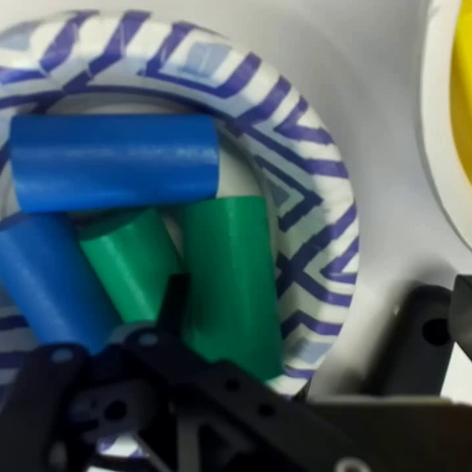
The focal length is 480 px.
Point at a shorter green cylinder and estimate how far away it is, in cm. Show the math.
Location: (128, 258)
Opposite edges: (101, 281), (173, 243)
Apparent span = √((173 − 101)² + (281 − 243)²) = 81 px
Actual span ≈ 2.7 cm
Depth = focal length × actual span / apparent span = 480 × 2.7 / 81 = 16.0 cm
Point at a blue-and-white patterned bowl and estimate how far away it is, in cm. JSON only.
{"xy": [318, 164], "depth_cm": 14.5}
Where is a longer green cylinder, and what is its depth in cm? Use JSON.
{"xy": [233, 275], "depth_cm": 15.5}
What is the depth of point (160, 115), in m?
0.147
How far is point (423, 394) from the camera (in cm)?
20.7
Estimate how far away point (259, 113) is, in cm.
13.9
